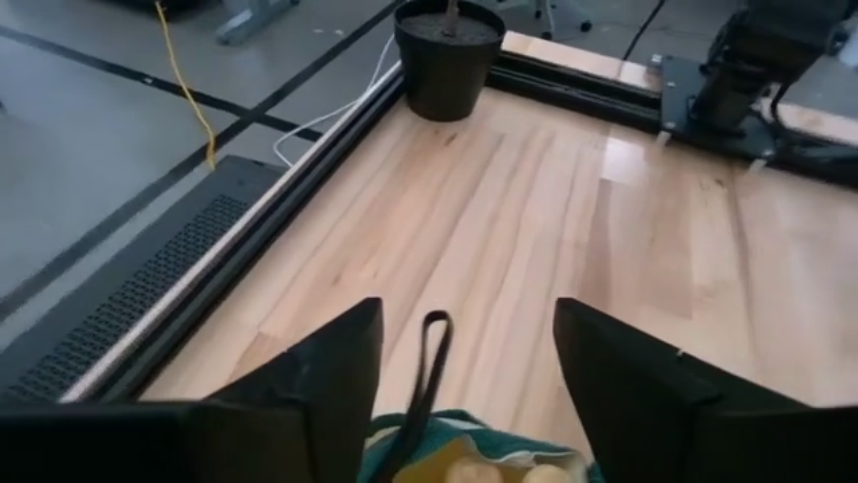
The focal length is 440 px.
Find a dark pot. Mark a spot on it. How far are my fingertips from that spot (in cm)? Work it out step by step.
Where the fingertips would meet: at (472, 321), depth: about 11.0 cm
Dark pot: at (448, 61), depth: about 43.3 cm
Ahead = object depth - fingertip depth = 43.3 - 11.0 = 32.3 cm
Right of the fingertips: about 0.6 cm
Down from the fingertips: about -20.3 cm
Straight-line distance = sqrt(ahead^2 + right^2 + down^2) = sqrt(32.3^2 + 0.6^2 + (-20.3)^2) = 38.2 cm
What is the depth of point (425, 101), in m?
0.482
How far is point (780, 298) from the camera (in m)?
0.375
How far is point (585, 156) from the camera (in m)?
0.484
